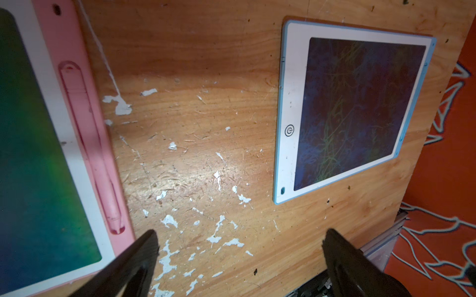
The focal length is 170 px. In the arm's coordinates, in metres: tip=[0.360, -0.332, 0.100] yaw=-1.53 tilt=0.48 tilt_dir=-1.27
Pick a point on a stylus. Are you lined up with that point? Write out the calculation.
Stylus: pixel (70, 70)
Spot straight below the gripper: (203, 174)
Offset right in the image ≈ -0.074 m
Offset up in the image ≈ 0.085 m
Image right, in the arm's axes = (cos(yaw), sin(yaw)) = (cos(-1.53), sin(-1.53)) = (0.041, -0.999)
Image up, in the arm's axes = (-sin(yaw), cos(yaw)) = (0.999, 0.041)
Move = offset right × image right + offset up × image up = -0.074 × (0.041, -0.999) + 0.085 × (0.999, 0.041) = (0.082, 0.077) m
New position = tip + move = (0.360, -0.332) + (0.082, 0.077) = (0.442, -0.255) m
Distance to move = √(0.082² + 0.077²) = 0.112 m
Lined up (within 0.02 m)? 0.112 ≥ 0.02, so no
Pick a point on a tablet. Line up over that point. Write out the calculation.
Tablet: pixel (352, 73)
Spot straight below the gripper: (203, 174)
Offset right in the image ≈ 0.185 m
Offset up in the image ≈ 0.087 m
Image right, in the arm's axes = (cos(yaw), sin(yaw)) = (cos(-1.53), sin(-1.53)) = (0.041, -0.999)
Image up, in the arm's axes = (-sin(yaw), cos(yaw)) = (0.999, 0.041)
Move = offset right × image right + offset up × image up = 0.185 × (0.041, -0.999) + 0.087 × (0.999, 0.041) = (0.094, -0.181) m
New position = tip + move = (0.360, -0.332) + (0.094, -0.181) = (0.454, -0.513) m
Distance to move = √(0.094² + (-0.181)²) = 0.204 m
Lined up to begin with (within 0.02 m)? 0.204 ≥ 0.02, so no
